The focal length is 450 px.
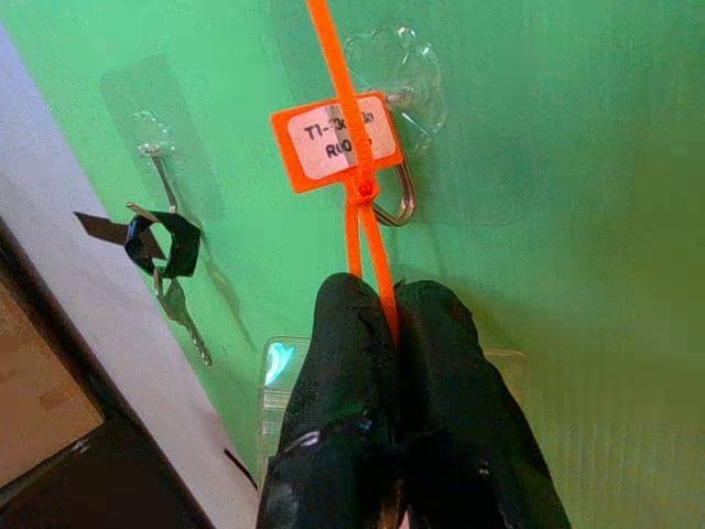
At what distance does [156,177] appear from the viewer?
176 mm

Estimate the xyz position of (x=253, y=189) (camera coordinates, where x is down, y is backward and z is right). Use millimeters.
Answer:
(-22, -138, -31)

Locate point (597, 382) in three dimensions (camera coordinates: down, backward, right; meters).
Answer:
(0.027, -0.098, 0.054)

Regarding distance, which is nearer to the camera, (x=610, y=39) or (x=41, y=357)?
(x=610, y=39)

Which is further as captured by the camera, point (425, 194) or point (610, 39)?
point (425, 194)

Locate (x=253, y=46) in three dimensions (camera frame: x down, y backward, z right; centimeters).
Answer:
(-5.1, -10.7, -2.4)

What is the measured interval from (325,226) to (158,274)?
0.10 m

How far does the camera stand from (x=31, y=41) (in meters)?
0.18

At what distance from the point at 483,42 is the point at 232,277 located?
5.29 inches

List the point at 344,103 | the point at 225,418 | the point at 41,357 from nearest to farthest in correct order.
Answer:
the point at 344,103, the point at 225,418, the point at 41,357

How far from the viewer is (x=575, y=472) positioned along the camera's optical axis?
0.386 feet

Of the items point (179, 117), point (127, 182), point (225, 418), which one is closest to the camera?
point (179, 117)

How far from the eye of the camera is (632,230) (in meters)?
0.08

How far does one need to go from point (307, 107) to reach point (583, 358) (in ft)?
0.26

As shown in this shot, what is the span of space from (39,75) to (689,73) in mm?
235

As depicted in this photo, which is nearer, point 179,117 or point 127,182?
point 179,117

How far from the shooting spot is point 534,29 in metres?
0.07

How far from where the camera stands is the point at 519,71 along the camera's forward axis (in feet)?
0.25

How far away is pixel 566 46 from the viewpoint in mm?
69

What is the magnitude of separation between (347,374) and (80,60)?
170 millimetres

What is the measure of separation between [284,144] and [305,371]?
0.04m

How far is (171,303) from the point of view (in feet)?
0.67

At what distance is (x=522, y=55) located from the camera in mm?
74
